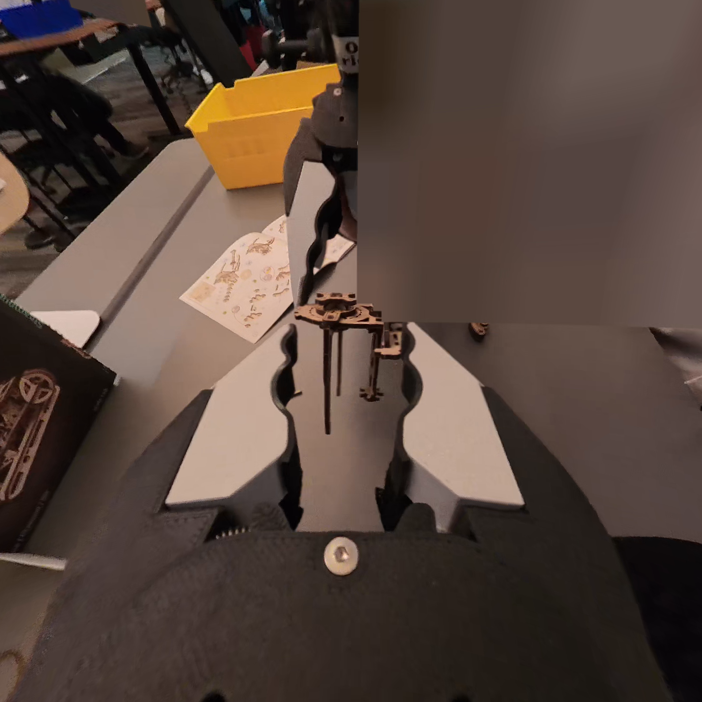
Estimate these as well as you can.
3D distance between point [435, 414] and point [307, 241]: 149 mm
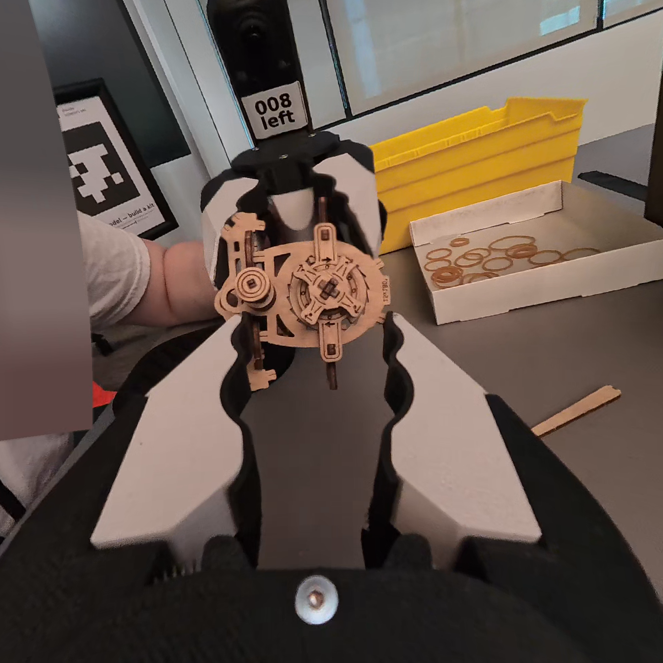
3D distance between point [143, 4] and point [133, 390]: 2735 mm
